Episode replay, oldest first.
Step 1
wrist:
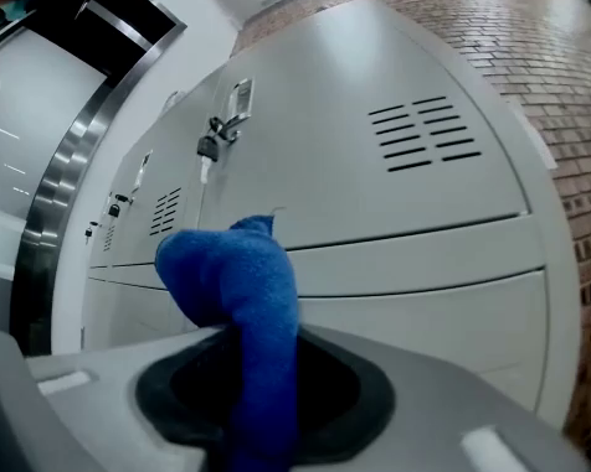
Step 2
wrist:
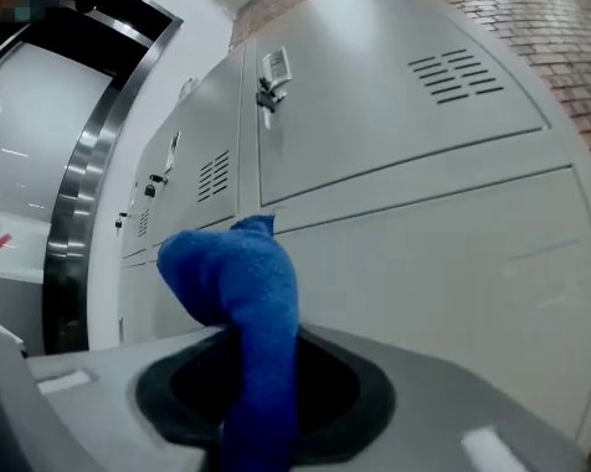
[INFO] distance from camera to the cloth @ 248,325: 83 millimeters
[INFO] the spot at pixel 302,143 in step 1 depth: 151 millimeters
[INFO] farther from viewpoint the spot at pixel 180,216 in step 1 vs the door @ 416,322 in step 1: the spot at pixel 180,216 in step 1
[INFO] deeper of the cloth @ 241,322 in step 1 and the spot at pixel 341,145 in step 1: the spot at pixel 341,145 in step 1
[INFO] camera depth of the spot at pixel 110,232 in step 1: 332 millimeters
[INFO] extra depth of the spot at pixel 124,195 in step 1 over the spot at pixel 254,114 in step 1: 150 millimeters
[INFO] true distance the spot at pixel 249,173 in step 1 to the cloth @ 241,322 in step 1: 132 millimeters
